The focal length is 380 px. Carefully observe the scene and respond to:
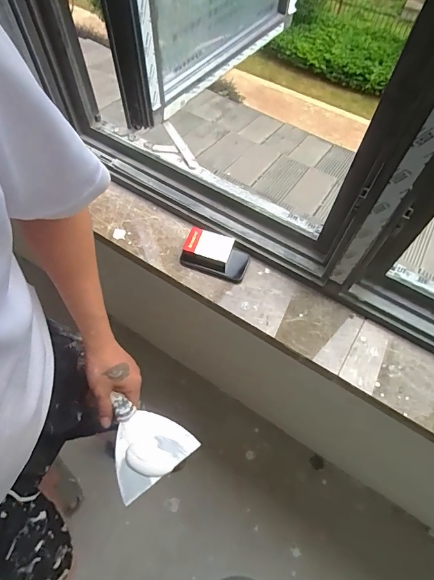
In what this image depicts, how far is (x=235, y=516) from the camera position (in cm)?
122.9

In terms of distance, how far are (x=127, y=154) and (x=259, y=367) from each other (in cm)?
83.8

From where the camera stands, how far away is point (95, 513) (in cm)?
126.8

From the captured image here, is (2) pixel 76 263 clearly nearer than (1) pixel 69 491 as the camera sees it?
Yes

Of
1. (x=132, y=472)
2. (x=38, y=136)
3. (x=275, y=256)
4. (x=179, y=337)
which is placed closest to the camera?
(x=38, y=136)

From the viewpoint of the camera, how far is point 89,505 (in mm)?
1275

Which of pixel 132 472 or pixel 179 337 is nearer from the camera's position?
pixel 132 472

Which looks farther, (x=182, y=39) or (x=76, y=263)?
(x=182, y=39)

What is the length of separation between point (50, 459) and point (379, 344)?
1.885 feet

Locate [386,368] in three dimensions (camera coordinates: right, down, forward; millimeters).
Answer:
(292, 132, 668)

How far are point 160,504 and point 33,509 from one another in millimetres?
701

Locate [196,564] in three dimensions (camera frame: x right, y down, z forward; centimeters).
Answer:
(-6.3, 82.4, 118.0)

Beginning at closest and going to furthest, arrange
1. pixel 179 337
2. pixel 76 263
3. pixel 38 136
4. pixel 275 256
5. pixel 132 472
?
pixel 38 136, pixel 76 263, pixel 132 472, pixel 275 256, pixel 179 337

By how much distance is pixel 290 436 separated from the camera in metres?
1.318

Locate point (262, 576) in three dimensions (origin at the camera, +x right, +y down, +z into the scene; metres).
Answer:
(0.131, 0.834, 1.154)

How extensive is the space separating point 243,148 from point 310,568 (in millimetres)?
1579

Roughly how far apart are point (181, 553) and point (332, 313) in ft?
3.163

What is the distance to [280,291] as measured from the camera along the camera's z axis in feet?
2.397

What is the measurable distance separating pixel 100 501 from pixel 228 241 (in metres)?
1.041

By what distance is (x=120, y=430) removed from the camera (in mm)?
549

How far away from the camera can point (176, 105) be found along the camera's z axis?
0.833m

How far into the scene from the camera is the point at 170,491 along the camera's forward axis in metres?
1.259

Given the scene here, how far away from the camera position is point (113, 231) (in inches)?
30.73
